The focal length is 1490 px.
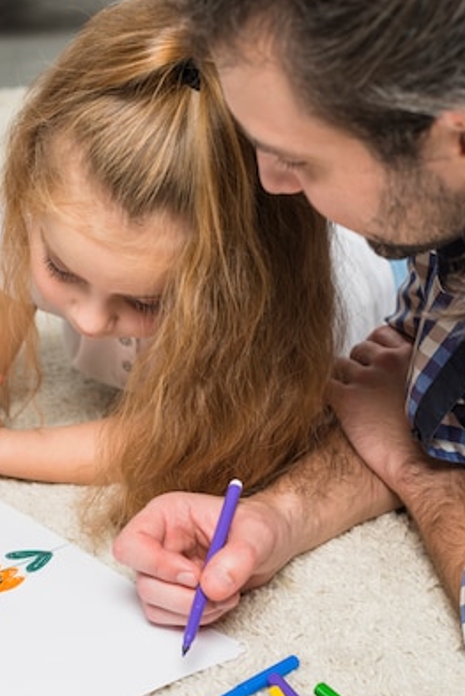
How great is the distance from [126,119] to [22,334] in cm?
29

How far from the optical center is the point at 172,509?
1077mm

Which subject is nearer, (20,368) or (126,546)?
(126,546)

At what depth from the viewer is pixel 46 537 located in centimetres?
114

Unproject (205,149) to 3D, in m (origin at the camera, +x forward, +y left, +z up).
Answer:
(1.07, 0.02, 0.14)

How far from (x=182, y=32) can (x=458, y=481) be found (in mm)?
416

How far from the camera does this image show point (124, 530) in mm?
1057

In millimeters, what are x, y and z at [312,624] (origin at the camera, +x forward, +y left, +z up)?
(1086, -58, -203)

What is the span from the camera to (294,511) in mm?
1153

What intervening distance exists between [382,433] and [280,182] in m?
0.35

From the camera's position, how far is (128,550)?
1.04 m

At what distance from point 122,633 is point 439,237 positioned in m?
0.35

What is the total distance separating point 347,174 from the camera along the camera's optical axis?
0.89m

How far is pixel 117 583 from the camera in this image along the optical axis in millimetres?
1088

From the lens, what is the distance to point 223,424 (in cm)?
117

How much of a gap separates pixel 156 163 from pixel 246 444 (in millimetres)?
239

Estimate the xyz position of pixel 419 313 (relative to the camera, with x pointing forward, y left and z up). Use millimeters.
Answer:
(1262, -158, 29)

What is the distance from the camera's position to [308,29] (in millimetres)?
813

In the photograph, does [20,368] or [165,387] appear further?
[20,368]

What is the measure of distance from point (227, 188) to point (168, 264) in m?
0.07

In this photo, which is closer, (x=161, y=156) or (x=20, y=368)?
(x=161, y=156)
